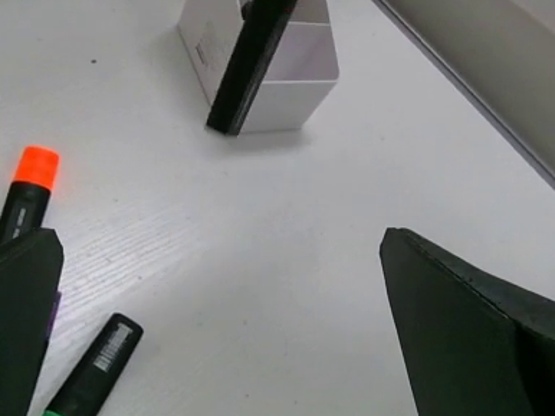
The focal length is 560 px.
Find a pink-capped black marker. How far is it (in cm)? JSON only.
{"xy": [256, 48], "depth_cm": 25.1}
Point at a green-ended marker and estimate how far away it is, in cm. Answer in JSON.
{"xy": [76, 400], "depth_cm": 32.0}
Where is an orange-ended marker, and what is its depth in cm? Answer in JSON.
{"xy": [23, 196], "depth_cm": 37.7}
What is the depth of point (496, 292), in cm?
9.5
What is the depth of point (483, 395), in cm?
8.7
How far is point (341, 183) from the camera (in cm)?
52.4
